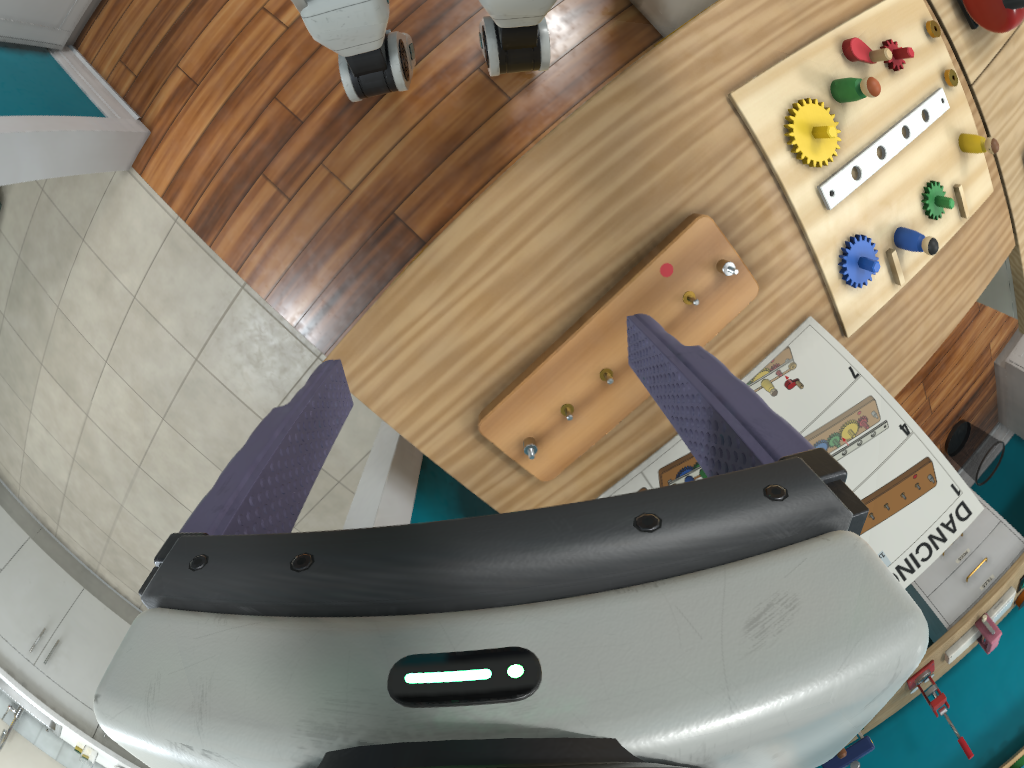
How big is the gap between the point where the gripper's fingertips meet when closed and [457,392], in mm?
288

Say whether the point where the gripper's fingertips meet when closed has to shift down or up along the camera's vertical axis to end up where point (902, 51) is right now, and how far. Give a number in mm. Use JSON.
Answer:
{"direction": "up", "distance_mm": 373}

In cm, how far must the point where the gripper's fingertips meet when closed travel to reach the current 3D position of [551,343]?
27.4

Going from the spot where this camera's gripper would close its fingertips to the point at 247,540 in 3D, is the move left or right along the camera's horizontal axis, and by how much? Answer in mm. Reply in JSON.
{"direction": "left", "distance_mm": 39}

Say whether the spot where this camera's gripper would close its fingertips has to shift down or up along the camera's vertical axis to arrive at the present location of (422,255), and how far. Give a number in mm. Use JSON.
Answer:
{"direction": "up", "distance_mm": 112}

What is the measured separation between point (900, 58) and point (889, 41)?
0.089 ft

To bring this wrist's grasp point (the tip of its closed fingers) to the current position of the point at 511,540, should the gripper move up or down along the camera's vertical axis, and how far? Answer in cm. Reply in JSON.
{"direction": "down", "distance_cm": 3.5}

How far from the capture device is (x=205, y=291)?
1.24 metres

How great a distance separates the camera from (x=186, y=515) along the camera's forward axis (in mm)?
1599

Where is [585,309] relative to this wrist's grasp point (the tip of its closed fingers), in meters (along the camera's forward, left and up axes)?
(0.255, -0.085, 0.064)

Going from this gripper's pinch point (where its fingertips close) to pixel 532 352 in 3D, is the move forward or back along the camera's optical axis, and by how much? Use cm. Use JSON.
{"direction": "forward", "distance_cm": 27.0}

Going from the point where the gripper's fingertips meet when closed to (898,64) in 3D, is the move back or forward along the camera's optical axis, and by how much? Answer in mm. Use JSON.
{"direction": "forward", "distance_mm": 121}

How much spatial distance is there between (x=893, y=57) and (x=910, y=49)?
29 millimetres

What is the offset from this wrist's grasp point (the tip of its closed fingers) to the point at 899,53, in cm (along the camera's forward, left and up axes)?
(10.5, -46.2, 37.3)

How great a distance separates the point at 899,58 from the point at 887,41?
0.081 feet

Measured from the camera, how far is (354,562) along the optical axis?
0.232 ft

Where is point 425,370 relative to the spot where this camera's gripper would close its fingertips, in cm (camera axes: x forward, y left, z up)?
(27.2, 7.7, 0.4)

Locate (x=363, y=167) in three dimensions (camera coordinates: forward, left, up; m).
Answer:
(1.145, 0.405, 0.590)

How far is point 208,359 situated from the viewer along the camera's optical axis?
4.384 ft

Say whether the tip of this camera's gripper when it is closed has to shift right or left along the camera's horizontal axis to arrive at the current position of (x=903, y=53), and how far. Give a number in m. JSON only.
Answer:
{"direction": "right", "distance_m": 0.463}
